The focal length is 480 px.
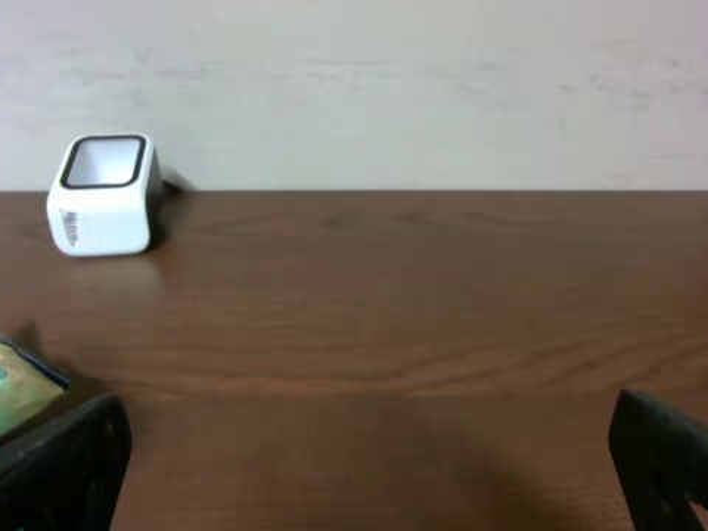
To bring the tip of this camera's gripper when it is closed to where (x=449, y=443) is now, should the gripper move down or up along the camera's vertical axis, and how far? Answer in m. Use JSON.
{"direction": "down", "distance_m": 0.071}

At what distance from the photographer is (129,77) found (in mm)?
533

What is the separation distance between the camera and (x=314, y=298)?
41.0cm

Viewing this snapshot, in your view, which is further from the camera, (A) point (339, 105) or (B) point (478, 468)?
(A) point (339, 105)

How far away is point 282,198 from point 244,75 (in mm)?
144

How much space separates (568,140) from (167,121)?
1.581ft

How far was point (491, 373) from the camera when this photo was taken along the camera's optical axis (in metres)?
0.333

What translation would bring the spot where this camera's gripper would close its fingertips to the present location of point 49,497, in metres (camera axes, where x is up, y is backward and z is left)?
(0.000, 0.023, 0.047)

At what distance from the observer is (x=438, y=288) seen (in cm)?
42.3

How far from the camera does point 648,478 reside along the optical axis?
0.276 feet

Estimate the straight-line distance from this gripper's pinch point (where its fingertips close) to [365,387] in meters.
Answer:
0.232

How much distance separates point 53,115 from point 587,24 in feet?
2.003

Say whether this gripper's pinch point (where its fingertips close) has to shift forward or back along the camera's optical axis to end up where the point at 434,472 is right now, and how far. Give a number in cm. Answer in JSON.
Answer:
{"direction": "forward", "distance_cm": 17.2}

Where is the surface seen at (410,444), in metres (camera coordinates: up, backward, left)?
(-0.106, -0.283, -0.034)

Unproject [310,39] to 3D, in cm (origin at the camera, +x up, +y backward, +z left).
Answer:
(24.6, -51.6, 4.7)

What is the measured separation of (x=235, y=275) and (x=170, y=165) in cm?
22.7

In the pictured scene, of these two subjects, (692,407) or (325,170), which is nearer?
(692,407)

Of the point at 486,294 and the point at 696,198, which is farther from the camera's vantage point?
the point at 696,198

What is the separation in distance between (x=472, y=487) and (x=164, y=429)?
0.605ft

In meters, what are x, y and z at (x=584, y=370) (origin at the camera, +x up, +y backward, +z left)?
(-0.075, -0.335, -0.163)

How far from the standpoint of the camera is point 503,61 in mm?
532

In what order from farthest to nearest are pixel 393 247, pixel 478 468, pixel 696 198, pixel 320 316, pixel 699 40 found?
pixel 696 198 > pixel 699 40 > pixel 393 247 > pixel 320 316 > pixel 478 468

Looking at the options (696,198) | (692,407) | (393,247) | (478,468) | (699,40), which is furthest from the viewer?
(696,198)

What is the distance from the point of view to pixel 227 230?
20.15 inches

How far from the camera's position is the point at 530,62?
0.533 meters

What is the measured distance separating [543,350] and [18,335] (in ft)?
1.307

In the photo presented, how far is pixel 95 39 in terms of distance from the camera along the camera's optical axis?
51.2cm
